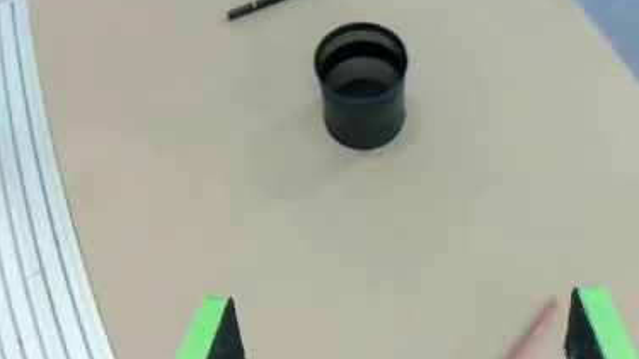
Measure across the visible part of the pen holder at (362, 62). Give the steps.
Actual size: about 12.1 cm
Edges: (360, 22), (360, 148)
Size in the image = 148 - 22 = 126 px
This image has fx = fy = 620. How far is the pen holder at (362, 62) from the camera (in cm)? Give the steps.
Depth = focal length * actual size / size in the image = 620 * 12.1 / 126 = 59.5 cm
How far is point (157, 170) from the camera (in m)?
0.592
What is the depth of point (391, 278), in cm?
54.9
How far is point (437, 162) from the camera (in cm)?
60.0
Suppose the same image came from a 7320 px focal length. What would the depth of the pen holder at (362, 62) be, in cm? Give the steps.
Depth = focal length * actual size / size in the image = 7320 * 12.1 / 126 = 703.0 cm
